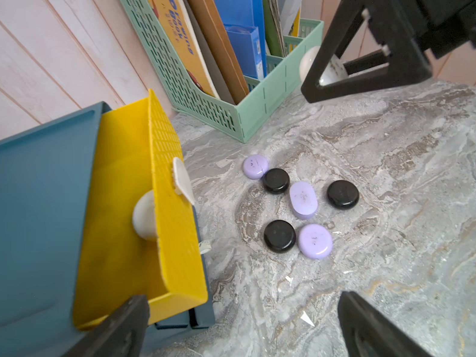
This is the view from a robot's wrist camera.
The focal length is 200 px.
Input: Is the white case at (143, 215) still farther away than 1.5 inches along the line the tool tip is pointing?
Output: Yep
